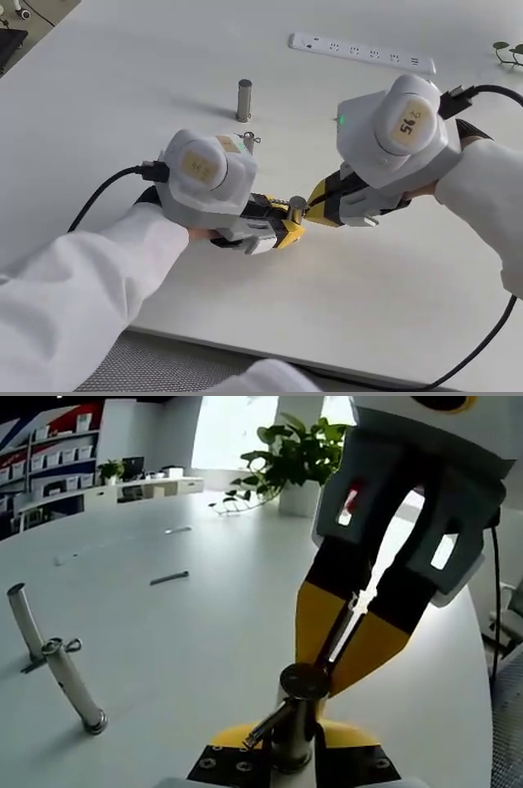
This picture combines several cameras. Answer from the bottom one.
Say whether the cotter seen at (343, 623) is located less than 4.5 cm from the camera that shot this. No
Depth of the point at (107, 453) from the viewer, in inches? Measured from the camera, the point at (107, 453) is 146.9 in away.
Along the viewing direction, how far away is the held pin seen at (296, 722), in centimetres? The z-distance from the camera to the held pin seen at (296, 722) is 8.7 cm.
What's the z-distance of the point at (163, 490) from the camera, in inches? Seen from the camera, the point at (163, 490) lies at a depth of 124.5 in.
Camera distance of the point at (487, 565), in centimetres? The camera sees the point at (487, 565) at a depth of 148.9 cm.
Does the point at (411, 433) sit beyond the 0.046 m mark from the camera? Yes
